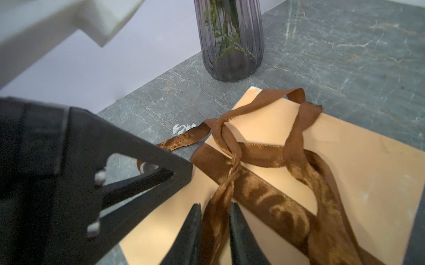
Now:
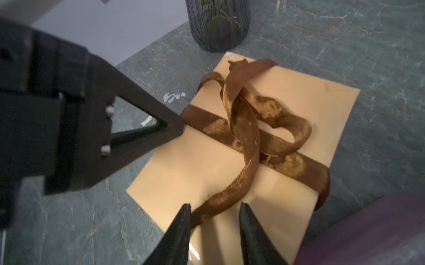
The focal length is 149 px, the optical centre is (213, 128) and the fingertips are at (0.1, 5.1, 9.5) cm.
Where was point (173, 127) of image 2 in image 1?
[180, 175]
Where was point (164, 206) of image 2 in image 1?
out of view
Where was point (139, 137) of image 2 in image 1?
[140, 191]
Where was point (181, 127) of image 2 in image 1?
[189, 172]
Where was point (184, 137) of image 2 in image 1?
[192, 183]
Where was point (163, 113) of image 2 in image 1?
[168, 162]
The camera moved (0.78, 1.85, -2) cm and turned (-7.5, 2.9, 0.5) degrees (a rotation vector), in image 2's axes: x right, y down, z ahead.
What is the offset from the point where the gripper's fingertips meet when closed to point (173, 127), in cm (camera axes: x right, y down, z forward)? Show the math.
Same point in image 1: (180, 175)
Lens distortion: small
With the camera's turn undone = (180, 175) rotated by (7.5, -2.9, -0.5) degrees = (173, 155)
Shift in y = 155 - 127 = 28 px
Pixels from centre = 155 - 128 = 27 px
Depth = (focal length · move down - pixels from centre · move ahead) / shift = (149 · 1.85 - 27 · (-2)) / 28 = (275.65 - (-54)) / 28 = 329.65 / 28 = 11.8 cm
Right of the camera = (x - centre x) · depth / focal length = (173 - 213) · 11.8 / 149 = -3.2 cm
Down from the camera = (y - centre y) · depth / focal length = (127 - 128) · 11.8 / 149 = -0.1 cm
From the fingertips = (right, down, depth) - fingertips = (-3.2, -0.1, 11.8) - (0.1, 5.1, 9.5) = (-3.3, -5.2, 2.3) cm
Between the fingers? no
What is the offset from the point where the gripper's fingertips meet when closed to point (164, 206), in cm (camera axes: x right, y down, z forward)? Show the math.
Same point in image 1: out of view, so can't triangulate
Depth ≈ 11.2 cm
Right of the camera ≈ -3.7 cm
Down from the camera ≈ 5.5 cm
From the fingertips = (right, down, depth) - fingertips = (-3.7, 5.5, 11.2) - (0.1, 5.1, 9.5) = (-3.8, 0.4, 1.7) cm
Between the fingers? maybe
